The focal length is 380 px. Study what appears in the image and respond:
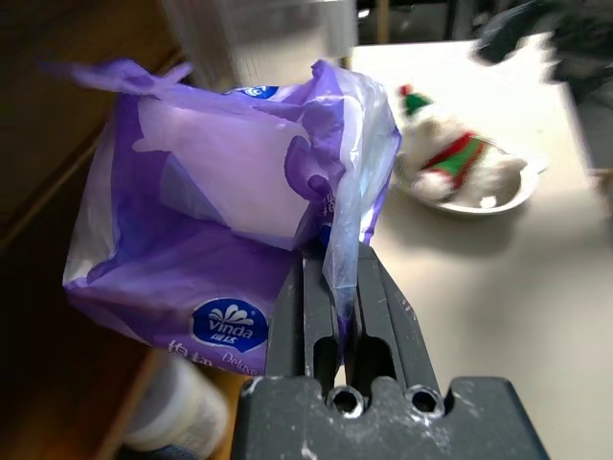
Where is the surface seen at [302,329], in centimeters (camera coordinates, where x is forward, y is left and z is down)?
(7.1, 0.1, 1.9)

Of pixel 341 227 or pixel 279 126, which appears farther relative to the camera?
pixel 279 126

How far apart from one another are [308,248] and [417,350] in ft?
0.126

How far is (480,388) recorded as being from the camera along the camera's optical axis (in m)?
0.060

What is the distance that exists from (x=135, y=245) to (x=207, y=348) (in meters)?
0.047

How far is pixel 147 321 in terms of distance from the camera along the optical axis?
12.4 cm

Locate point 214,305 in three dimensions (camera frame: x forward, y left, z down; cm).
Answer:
(11.5, 2.8, 2.3)

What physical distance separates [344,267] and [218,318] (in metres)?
0.052

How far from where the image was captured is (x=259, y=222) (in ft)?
0.442

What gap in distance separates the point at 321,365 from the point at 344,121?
0.053 m

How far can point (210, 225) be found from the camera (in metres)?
0.136

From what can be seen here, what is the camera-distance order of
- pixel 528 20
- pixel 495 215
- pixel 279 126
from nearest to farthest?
1. pixel 279 126
2. pixel 528 20
3. pixel 495 215

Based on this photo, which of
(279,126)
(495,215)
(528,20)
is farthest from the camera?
(495,215)

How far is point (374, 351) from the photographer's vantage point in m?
0.071

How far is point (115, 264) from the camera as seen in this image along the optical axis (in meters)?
0.129

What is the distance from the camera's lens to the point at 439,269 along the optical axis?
0.385 metres

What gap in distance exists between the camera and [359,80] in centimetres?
9.9

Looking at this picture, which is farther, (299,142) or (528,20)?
(528,20)

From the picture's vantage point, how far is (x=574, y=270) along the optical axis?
0.356m

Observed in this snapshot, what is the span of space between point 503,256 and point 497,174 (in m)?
0.089

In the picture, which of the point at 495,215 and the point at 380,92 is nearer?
the point at 380,92

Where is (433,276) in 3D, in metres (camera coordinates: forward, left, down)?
(0.381, -0.128, 0.047)

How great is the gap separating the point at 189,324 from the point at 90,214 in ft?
0.184
